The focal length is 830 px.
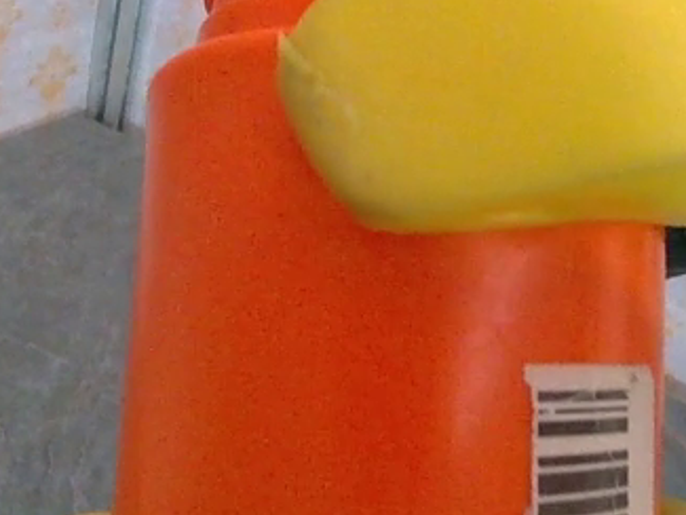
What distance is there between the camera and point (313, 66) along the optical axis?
0.061m

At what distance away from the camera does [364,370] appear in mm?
62

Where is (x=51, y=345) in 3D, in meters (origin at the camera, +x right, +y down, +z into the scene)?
(-0.174, 0.052, 0.505)

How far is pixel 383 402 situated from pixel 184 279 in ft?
0.064

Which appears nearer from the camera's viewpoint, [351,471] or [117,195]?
[351,471]

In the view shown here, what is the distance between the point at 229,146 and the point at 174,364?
1.8cm

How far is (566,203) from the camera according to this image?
0.060 m

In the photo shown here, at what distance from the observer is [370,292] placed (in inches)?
2.46

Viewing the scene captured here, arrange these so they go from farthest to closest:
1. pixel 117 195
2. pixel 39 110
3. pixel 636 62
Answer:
pixel 39 110, pixel 117 195, pixel 636 62

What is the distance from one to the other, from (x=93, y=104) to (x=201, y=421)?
2.550ft

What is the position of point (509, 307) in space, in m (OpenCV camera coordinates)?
(0.013, 0.004, 0.063)

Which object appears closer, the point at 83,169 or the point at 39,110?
the point at 83,169

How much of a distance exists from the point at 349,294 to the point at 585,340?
0.019 m

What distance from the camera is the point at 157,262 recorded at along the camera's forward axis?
72 mm

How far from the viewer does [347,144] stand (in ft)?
0.200

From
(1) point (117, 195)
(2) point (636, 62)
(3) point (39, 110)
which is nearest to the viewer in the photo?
(2) point (636, 62)

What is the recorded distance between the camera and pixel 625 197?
6.0 centimetres

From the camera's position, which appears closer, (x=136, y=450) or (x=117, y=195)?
(x=136, y=450)

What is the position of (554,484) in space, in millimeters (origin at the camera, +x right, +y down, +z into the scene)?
(16, 17, 63)

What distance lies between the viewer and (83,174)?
0.684 metres

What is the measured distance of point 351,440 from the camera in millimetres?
62

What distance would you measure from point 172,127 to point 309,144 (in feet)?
0.047
